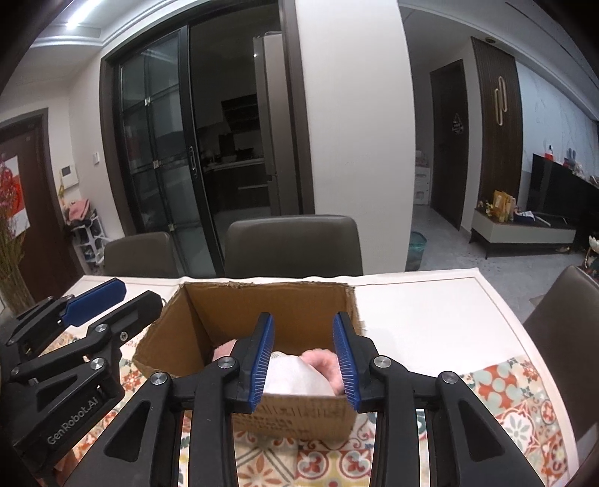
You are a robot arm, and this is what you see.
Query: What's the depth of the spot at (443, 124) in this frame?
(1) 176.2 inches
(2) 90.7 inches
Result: 2
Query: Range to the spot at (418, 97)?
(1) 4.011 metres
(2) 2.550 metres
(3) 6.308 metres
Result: 2
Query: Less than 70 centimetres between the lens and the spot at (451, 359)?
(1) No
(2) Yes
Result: 2
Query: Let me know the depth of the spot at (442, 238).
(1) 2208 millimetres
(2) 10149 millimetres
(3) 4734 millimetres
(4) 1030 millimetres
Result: 1
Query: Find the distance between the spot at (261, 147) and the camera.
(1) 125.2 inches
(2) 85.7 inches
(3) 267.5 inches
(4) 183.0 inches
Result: 1
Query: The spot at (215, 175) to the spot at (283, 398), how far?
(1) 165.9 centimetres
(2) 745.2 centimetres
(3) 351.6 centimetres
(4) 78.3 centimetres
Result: 3
